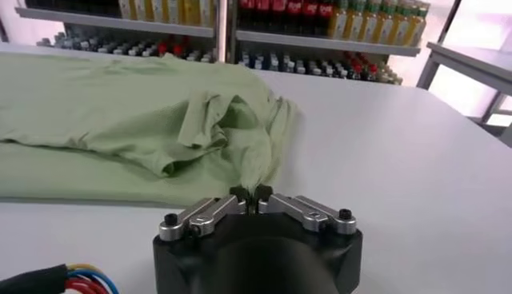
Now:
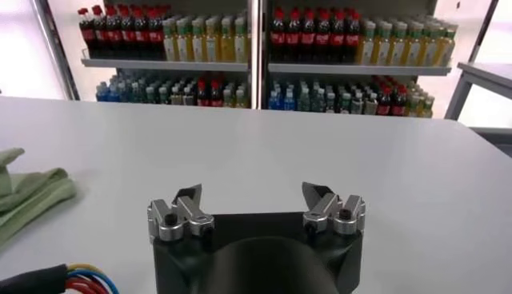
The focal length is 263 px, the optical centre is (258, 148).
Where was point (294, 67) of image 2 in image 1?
[264, 36]
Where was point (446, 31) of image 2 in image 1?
[419, 9]
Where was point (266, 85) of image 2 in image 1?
[233, 55]
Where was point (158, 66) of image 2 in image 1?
[112, 24]
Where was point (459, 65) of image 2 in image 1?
[428, 44]
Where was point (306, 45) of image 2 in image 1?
[278, 12]
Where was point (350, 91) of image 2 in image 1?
[321, 67]
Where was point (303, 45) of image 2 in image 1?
[274, 12]
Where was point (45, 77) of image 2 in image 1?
out of view
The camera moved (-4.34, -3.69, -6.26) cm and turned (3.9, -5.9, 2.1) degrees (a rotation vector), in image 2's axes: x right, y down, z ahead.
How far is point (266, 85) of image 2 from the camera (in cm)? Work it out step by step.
In image 1: (233, 55)
Lens distortion: small
Without the rotation = (233, 55) rotated by (-3.9, 5.9, -2.1) degrees = (257, 76)
Disparity in x = 257 - 266 = -9 px, too small to triangulate
Depth ≈ 130.4 cm
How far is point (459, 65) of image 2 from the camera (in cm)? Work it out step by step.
In image 1: (428, 44)
Lens distortion: small
Without the rotation = (428, 44) rotated by (-3.9, 5.9, -2.1) degrees = (460, 50)
Disparity in y = 50 - 65 = -15 px
Pixels from centre = 50 - 148 = -98 px
Depth = (focal length × move down - pixels from centre × move ahead) / disparity = (263 × (-3.69) - (-98) × (-6.26)) / (-15) = (-970.47 - 613.48) / (-15) = -1583.95 / (-15) = 105.6 cm
